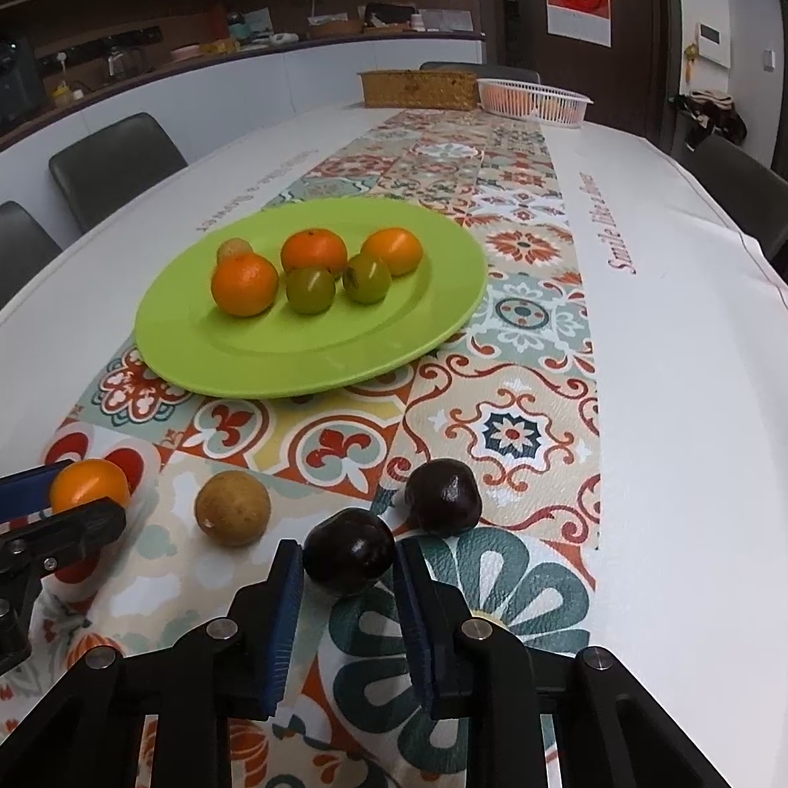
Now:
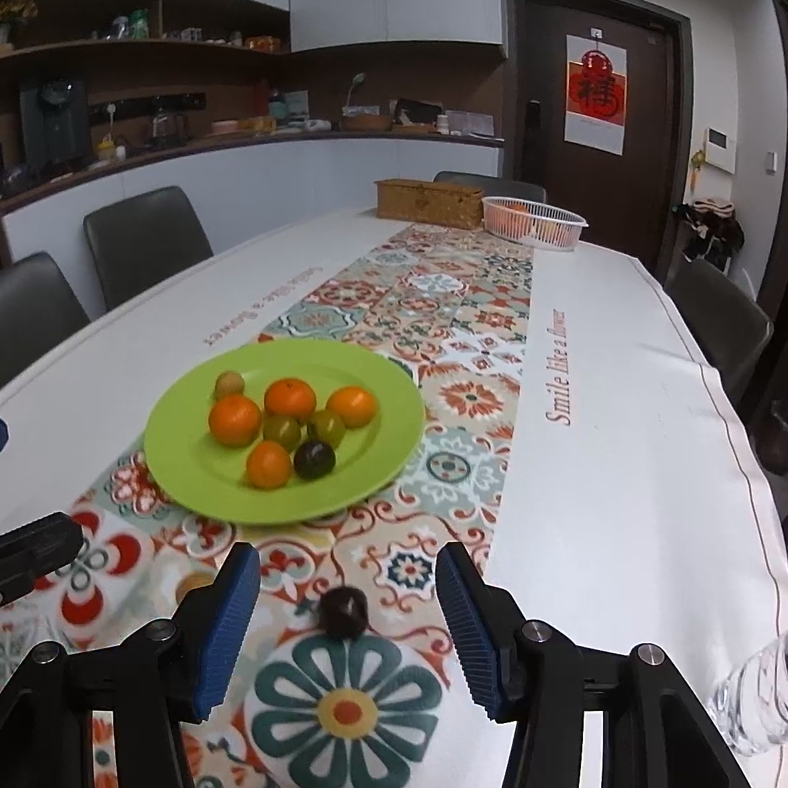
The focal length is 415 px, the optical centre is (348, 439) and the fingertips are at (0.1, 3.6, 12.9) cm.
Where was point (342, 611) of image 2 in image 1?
[444, 496]
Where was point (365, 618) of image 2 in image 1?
[477, 500]
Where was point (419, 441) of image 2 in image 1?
[483, 286]
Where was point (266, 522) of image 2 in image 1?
[309, 390]
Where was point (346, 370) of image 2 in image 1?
[373, 224]
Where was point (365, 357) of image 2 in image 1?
[394, 206]
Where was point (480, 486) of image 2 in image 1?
[565, 332]
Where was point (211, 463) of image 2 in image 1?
[223, 339]
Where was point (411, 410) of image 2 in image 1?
[466, 250]
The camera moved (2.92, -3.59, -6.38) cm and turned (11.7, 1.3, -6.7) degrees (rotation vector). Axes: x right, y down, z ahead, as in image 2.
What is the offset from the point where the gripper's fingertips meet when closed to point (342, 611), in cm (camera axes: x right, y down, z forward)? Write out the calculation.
In image 1: (444, 496)
Lens distortion: small
Without the rotation = (444, 496) rotated by (-11.7, -1.3, 6.7) degrees = (426, 597)
Parallax in x = 426 − 342 = 84 px
Pixels from centre = 426 − 348 = 78 px
Depth = (focal length × move right − pixels from centre × move ahead) ÷ parallax = (415 × 2.92 − 78 × (-6.38)) ÷ 84 = (1211.8 − (-497.64)) ÷ 84 = 1709.44 ÷ 84 = 20.4 cm
Right of the camera ≈ -0.3 cm
Down from the camera ≈ 9.1 cm
From the fingertips = (right, down, depth) − fingertips = (-0.3, 9.1, 20.4) − (0.1, 3.6, 12.9) = (-0.4, 5.5, 7.5) cm
Would the fingertips close on that exact spot? no
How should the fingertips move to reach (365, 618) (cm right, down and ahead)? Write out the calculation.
In image 1: (477, 500)
Lens distortion: small
Without the rotation = (477, 500) rotated by (-11.7, -1.3, 6.7) degrees = (460, 605)
Parallax in x = 460 − 365 = 95 px
Pixels from centre = 460 − 348 = 112 px
Depth = (focal length × move right − pixels from centre × move ahead) ÷ parallax = (415 × 2.92 − 112 × (-6.38)) ÷ 95 = (1211.8 − (-714.56)) ÷ 95 = 1926.36 ÷ 95 = 20.3 cm
Right of the camera ≈ 0.9 cm
Down from the camera ≈ 9.3 cm
From the fingertips = (right, down, depth) − fingertips = (0.9, 9.3, 20.3) − (0.1, 3.6, 12.9) = (0.8, 5.7, 7.4) cm
Would the fingertips close on that exact spot? no
